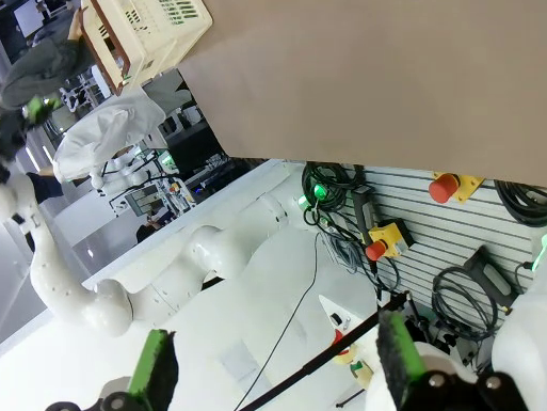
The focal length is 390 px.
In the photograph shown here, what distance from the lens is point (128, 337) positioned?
1834 millimetres

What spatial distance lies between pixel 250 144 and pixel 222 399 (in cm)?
181.3

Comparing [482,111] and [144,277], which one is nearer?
[482,111]

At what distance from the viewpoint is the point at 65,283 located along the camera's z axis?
87.3cm

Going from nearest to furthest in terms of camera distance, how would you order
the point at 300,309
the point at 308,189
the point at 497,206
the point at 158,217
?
the point at 497,206 < the point at 308,189 < the point at 300,309 < the point at 158,217

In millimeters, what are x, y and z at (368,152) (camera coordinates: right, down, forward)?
(148, -84, 583)

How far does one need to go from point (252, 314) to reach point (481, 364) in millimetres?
1509

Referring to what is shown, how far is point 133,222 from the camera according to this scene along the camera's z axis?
5.255 m

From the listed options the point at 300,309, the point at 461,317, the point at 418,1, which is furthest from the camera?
the point at 300,309

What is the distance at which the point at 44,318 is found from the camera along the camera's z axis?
1715 millimetres

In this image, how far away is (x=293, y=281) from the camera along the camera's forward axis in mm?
2194

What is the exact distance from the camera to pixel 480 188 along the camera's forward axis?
584 millimetres

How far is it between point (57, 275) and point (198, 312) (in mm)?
1243

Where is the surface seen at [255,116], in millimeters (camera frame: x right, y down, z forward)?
(-42, -202, 859)

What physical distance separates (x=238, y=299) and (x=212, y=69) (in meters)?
1.474

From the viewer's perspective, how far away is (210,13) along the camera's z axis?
0.734 meters

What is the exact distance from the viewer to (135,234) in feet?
17.238

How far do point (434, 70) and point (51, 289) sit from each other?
0.949 m

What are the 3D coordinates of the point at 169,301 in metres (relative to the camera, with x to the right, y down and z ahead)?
(-0.281, 0.255, 0.976)

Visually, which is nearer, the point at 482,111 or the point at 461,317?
the point at 482,111

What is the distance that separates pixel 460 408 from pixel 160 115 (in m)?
2.050

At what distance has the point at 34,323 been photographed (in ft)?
5.629
